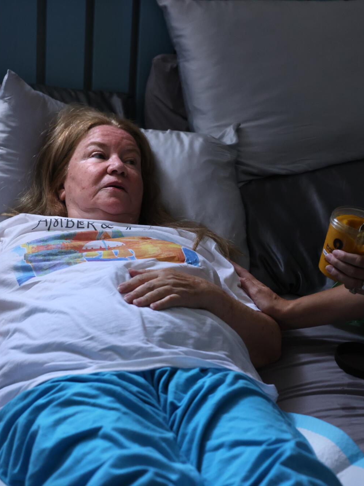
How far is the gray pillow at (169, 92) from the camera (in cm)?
217.4
